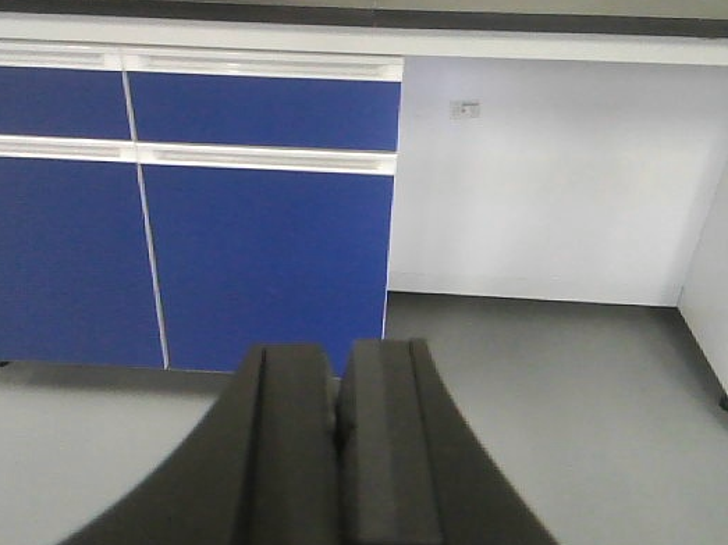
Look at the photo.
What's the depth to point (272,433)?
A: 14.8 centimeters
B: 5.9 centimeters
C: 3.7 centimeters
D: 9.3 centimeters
D
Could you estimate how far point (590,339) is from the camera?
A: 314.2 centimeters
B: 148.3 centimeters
B
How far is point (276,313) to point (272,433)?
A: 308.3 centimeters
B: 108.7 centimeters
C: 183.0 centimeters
B
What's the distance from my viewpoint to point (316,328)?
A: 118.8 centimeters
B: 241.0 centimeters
A
